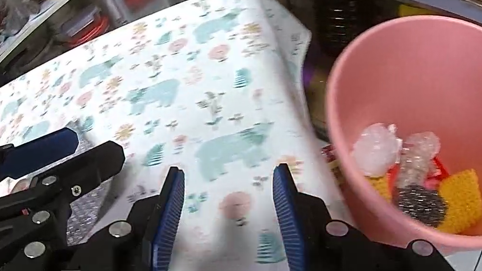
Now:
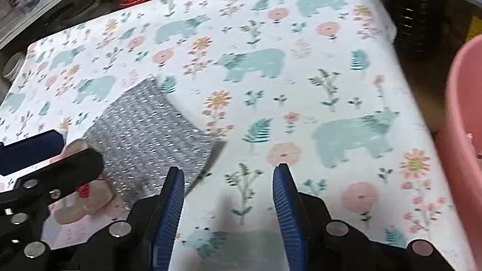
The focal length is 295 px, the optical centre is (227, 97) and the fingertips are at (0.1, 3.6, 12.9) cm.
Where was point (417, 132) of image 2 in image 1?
[291, 138]
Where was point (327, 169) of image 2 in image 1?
[208, 183]
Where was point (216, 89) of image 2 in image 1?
[123, 122]
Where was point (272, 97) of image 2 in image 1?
[166, 124]
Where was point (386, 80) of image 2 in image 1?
[264, 93]
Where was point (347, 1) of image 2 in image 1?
[239, 21]
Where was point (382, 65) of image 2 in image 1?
[262, 79]
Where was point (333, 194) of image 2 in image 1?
[212, 204]
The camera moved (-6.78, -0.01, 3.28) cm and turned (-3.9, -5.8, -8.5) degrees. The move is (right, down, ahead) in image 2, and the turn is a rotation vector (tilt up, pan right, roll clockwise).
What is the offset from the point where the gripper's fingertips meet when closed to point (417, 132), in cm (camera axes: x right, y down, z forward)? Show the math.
Match in image 1: (291, 138)
Lens distortion: too large to triangulate
Estimated depth ≈ 17.2 cm
Right of the camera ≈ 13.1 cm
Down from the camera ≈ 2.4 cm
From the fingertips = (right, down, depth) - fingertips = (13.1, 2.4, 17.2) - (0.1, 3.6, 12.9) = (13.0, -1.2, 4.3) cm
Between the fingers? no
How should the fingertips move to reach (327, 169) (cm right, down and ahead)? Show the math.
Match in image 1: (208, 183)
Lens distortion: too large to triangulate
Estimated depth ≈ 18.5 cm
Right of the camera ≈ 6.7 cm
Down from the camera ≈ 4.9 cm
From the fingertips = (right, down, depth) - fingertips = (6.7, 4.9, 18.5) - (0.1, 3.6, 12.9) = (6.6, 1.3, 5.6) cm
Between the fingers? no
